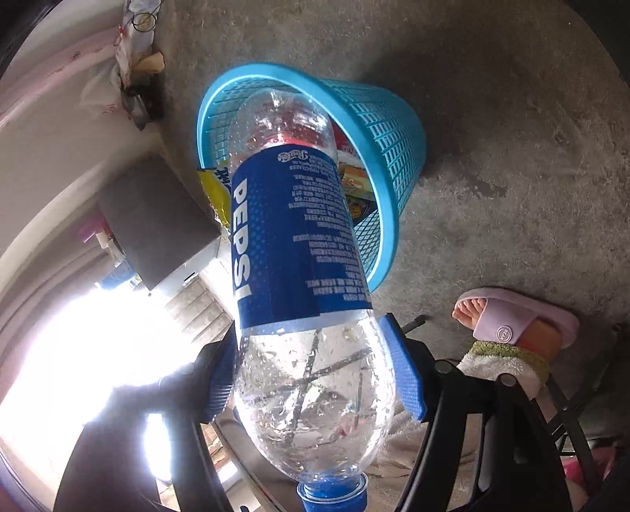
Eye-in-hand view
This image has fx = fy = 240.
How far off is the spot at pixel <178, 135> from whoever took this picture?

724 mm.

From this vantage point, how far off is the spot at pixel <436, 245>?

378 mm.

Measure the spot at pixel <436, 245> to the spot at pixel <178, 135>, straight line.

911 mm.

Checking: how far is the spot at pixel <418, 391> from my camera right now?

65 mm.

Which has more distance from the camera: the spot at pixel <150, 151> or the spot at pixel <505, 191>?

The spot at pixel <150, 151>.

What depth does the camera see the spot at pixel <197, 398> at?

62 mm.

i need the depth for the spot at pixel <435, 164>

292 mm.

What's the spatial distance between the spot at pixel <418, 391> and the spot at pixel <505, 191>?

316 mm.

